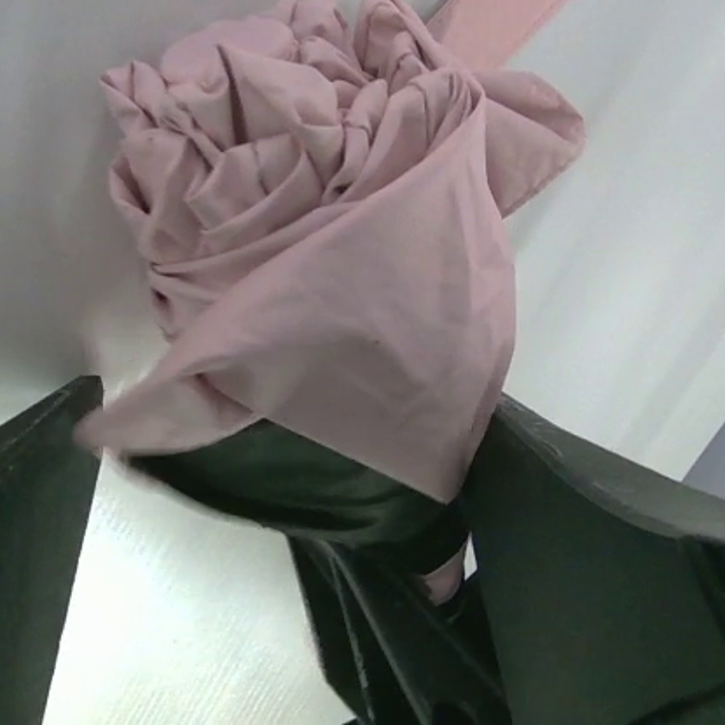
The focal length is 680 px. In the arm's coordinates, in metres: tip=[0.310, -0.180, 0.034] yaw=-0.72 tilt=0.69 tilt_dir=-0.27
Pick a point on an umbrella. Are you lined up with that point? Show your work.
Umbrella: at (313, 219)
Spot straight below the gripper: (275, 392)
Gap right in the image ≈ -0.005 m (as if seen from straight overhead; perspective puts the point's pixel right of the landing spot)
Gap up in the image ≈ 0.051 m
Image right, in the arm's axes = (cos(yaw), sin(yaw)) = (cos(-0.72), sin(-0.72)) = (0.752, -0.659)
Image up, in the arm's axes = (-sin(yaw), cos(yaw)) = (0.659, 0.752)
Move = gap right · image right + gap up · image up = -0.005 · (0.752, -0.659) + 0.051 · (0.659, 0.752) = (0.030, 0.042) m
New position = tip + move = (0.310, -0.180) + (0.030, 0.042) = (0.340, -0.138) m
Length of the move = √(0.030² + 0.042²) = 0.052 m
Lined up (within 0.02 m)? 0.052 ≥ 0.02, so no
